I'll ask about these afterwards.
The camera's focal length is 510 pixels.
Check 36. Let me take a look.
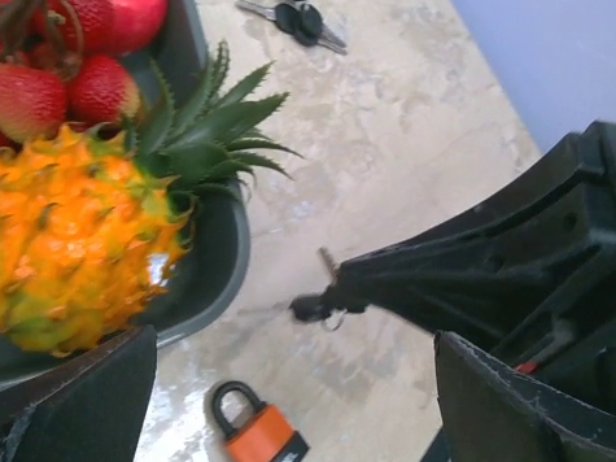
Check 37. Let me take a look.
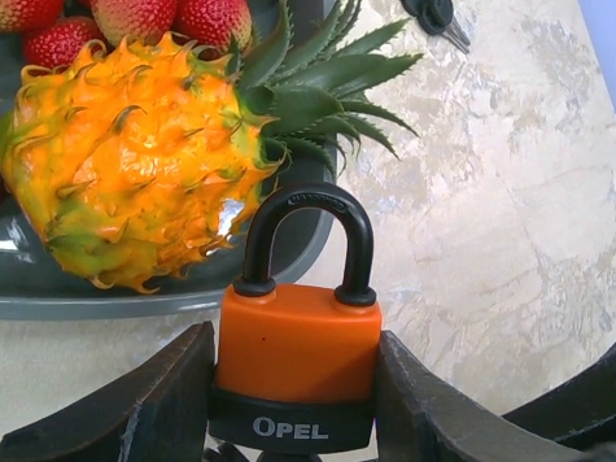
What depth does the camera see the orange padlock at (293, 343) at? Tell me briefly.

About 12.6 cm from the camera.

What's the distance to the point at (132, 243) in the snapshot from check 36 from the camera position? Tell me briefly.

It's 23.2 cm away.

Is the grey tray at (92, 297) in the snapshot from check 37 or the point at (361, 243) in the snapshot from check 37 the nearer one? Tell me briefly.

That's the point at (361, 243) in the snapshot from check 37.

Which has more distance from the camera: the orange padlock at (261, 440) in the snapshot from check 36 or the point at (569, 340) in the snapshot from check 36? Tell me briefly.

Probably the orange padlock at (261, 440) in the snapshot from check 36.

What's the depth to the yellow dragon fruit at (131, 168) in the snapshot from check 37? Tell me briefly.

That's 18.0 cm.

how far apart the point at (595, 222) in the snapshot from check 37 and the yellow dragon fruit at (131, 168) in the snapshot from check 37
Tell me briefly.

Just about 49.0 cm.

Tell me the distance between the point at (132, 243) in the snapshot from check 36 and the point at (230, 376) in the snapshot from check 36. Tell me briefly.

It's about 14.7 cm.

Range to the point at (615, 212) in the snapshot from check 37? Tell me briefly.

Roughly 53.5 cm.

